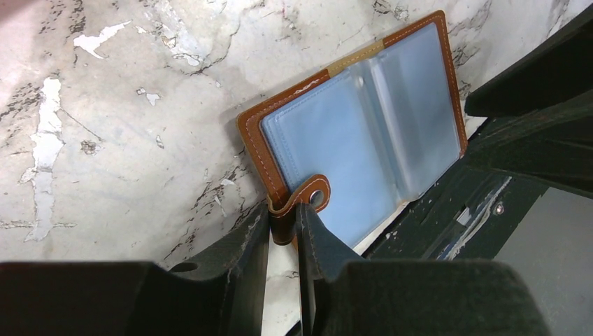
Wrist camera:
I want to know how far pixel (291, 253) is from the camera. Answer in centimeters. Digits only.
17.3
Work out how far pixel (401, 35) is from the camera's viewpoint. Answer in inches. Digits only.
6.9
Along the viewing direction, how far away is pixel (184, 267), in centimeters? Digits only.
7.3
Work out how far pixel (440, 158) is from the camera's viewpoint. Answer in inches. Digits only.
8.2
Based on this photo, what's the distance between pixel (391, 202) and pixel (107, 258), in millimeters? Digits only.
155
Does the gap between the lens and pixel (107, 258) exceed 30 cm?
No.
